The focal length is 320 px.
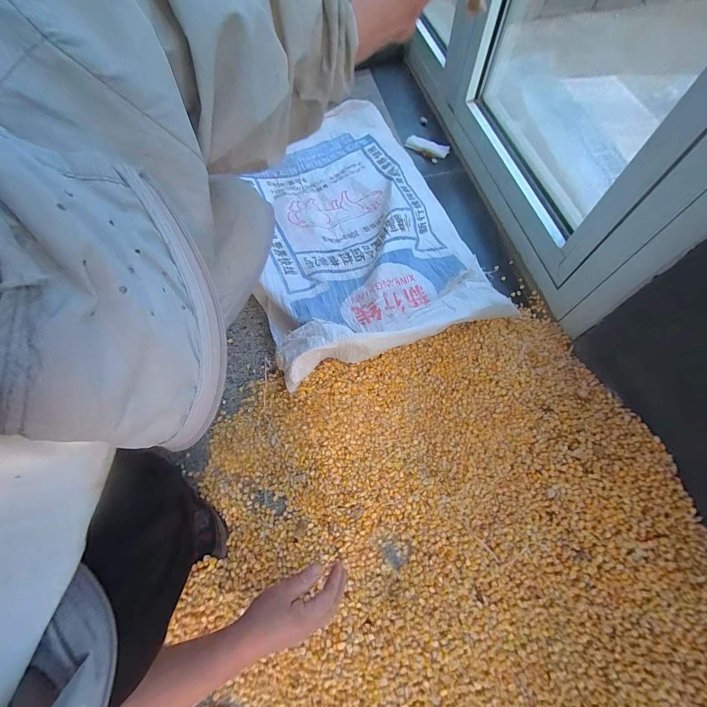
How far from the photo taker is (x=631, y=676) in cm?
41.0

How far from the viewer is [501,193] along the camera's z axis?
0.922 metres

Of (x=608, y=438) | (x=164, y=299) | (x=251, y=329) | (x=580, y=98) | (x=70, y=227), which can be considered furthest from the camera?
(x=580, y=98)

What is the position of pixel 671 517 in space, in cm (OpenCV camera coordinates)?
(46.3, 23.9, 46.3)

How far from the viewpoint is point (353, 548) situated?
1.669ft

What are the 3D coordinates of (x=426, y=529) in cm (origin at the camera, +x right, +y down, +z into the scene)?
(11.8, 28.2, 51.2)

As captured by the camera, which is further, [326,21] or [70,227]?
[326,21]

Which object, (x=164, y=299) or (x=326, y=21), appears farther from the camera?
(x=326, y=21)

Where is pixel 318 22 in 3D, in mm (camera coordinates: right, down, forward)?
(-26, -248, 238)

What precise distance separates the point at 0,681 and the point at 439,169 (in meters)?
1.131

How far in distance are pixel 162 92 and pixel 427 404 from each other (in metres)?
0.550

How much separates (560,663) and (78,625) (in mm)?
580

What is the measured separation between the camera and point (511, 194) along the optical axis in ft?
3.008

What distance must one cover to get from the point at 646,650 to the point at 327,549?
43.9 centimetres

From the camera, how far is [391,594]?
0.484m

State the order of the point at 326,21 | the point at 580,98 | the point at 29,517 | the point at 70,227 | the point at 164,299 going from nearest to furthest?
the point at 70,227
the point at 164,299
the point at 29,517
the point at 326,21
the point at 580,98

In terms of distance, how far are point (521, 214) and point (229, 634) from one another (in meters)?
1.094

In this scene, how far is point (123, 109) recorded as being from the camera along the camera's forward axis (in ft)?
0.463

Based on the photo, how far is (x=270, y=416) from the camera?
1.948 feet

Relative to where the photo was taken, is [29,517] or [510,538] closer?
[29,517]

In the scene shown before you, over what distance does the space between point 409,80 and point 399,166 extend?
485mm

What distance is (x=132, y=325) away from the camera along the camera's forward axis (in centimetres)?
12.2

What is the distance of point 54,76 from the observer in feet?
0.408
